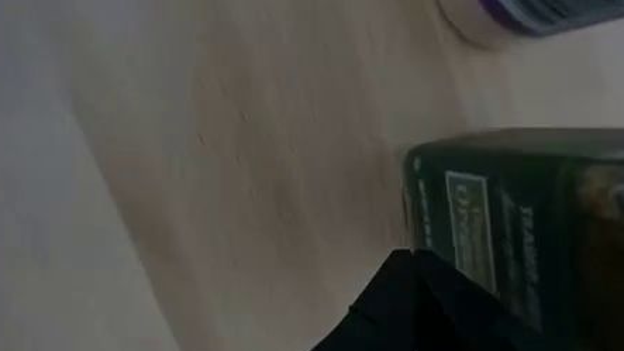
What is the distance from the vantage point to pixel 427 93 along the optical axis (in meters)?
0.14

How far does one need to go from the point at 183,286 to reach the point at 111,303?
0.541 feet

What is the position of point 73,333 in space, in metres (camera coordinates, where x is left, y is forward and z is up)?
(0.130, 0.268, -0.088)

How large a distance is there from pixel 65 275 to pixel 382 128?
210mm

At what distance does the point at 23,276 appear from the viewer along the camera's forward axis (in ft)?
0.85

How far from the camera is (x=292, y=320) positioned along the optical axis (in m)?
0.14

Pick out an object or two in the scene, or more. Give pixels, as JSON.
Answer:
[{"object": "green jar", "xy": [576, 255]}]

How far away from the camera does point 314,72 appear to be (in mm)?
132

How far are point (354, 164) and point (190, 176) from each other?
1.82 inches

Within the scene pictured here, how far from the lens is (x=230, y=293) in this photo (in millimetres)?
134

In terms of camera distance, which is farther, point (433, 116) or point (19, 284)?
point (19, 284)

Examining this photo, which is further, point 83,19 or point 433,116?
point 433,116

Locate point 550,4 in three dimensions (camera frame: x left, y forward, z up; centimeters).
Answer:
(-5.5, 10.0, 3.9)

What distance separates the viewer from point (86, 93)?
120mm

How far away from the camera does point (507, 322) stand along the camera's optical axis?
0.07 metres

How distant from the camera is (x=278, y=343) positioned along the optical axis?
0.454 ft

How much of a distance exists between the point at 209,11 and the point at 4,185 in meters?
0.19

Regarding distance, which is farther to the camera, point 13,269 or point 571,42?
point 13,269
